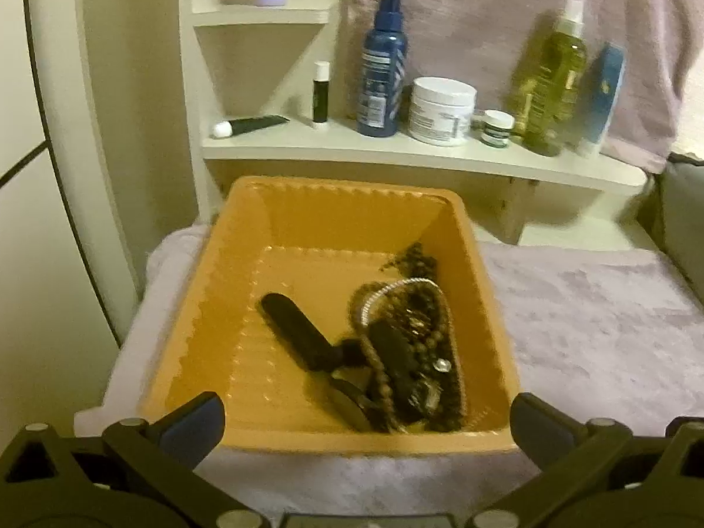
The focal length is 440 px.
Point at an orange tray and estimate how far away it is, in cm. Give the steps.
Location: (191, 306)
Opposite edges: (179, 308), (505, 329)
Apparent size = √((505 - 179)² + (329 - 308)²) = 327 px
Actual size ≈ 21.0 cm
Distance = focal length · actual size / apparent size = 440 · 21.0 / 327 = 28.3 cm
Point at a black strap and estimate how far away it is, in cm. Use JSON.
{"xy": [297, 329], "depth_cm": 32.1}
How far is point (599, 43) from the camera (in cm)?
37.5
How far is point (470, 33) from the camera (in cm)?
37.9
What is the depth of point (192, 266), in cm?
38.9
